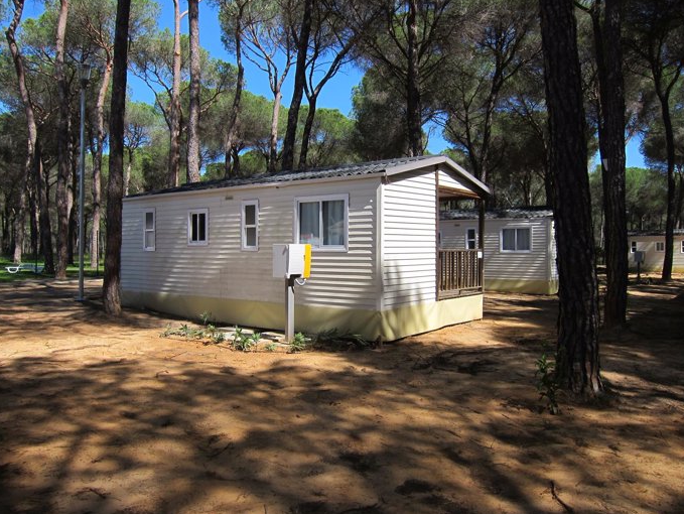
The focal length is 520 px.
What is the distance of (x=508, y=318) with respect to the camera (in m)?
10.9

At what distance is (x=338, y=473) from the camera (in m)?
3.21

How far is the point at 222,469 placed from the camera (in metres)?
3.20

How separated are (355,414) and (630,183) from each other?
46.5 m

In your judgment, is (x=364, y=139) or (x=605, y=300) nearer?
(x=605, y=300)

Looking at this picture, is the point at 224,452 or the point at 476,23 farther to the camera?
the point at 476,23

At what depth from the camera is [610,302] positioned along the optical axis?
9.05 metres

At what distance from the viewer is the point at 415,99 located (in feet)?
50.3

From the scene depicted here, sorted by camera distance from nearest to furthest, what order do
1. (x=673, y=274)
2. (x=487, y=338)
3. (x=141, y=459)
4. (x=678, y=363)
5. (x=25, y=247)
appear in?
1. (x=141, y=459)
2. (x=678, y=363)
3. (x=487, y=338)
4. (x=673, y=274)
5. (x=25, y=247)

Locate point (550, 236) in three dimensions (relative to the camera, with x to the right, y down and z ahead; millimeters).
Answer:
(6577, -651, 16271)

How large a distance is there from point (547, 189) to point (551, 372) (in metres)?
20.7

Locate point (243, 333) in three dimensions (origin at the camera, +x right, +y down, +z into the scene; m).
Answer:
(-1.70, 1.31, 8.86)

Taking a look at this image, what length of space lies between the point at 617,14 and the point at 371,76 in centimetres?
1257

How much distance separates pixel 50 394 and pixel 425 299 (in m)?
5.89

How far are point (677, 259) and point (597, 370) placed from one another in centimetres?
3058

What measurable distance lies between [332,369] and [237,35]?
17645mm

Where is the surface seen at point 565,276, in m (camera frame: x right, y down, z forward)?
(2.07, 0.18, 4.77)

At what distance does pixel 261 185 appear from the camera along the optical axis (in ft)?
29.9

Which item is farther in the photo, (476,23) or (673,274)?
(673,274)

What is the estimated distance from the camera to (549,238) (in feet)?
53.4

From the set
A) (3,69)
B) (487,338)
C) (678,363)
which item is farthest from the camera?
(3,69)

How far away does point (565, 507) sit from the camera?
110 inches

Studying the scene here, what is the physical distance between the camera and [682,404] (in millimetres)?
4795
